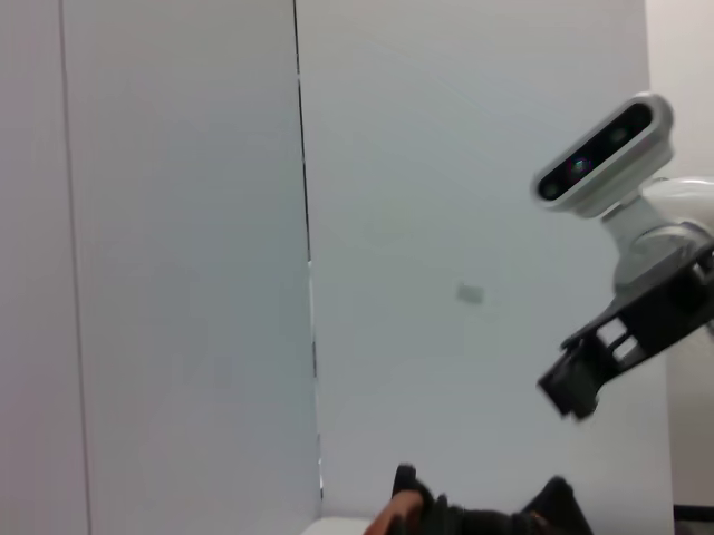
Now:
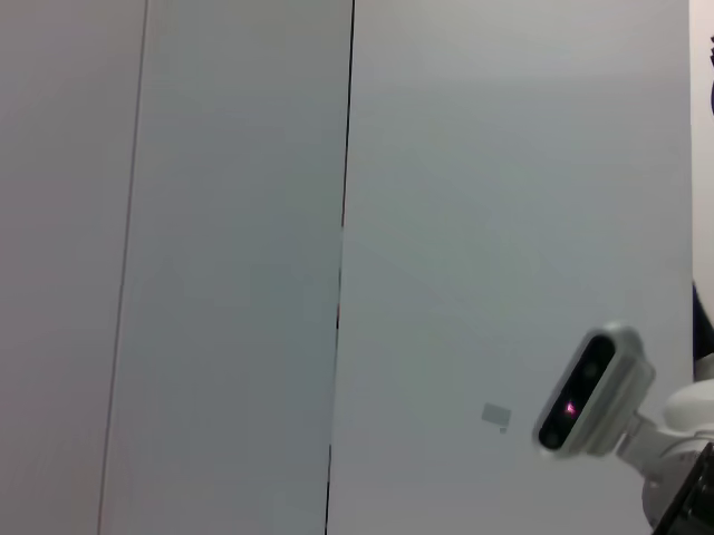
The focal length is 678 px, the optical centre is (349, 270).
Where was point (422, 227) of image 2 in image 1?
[380, 116]
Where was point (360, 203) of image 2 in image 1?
[316, 98]
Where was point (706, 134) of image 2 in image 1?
out of view
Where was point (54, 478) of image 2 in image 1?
[29, 385]
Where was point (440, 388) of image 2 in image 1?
[413, 275]
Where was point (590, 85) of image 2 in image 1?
out of view
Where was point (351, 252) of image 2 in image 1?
[313, 150]
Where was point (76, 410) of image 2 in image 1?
[42, 319]
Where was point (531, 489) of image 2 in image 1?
[509, 359]
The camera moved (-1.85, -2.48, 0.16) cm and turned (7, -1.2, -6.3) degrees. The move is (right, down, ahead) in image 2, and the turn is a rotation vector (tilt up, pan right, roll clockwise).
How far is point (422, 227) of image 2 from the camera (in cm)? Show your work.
Same point in image 1: (380, 116)
Lens distortion: small
Corrected for the turn = (380, 116) rotated by (-7, 1.2, 6.3) degrees = (405, 206)
Shift in y = 206 - 227 = -21 px
Pixels from centre = 206 - 270 = -64 px
Depth = (focal length × move down - pixels from centre × move ahead) / shift = (678 × (-2.48) - (-64) × 0.16) / (-21) = (-1681.44 - (-10.24)) / (-21) = -1671.2 / (-21) = 79.6 cm
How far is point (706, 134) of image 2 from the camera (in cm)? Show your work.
Same point in image 1: out of view, so can't triangulate
Depth by eye ≈ 142.5 cm
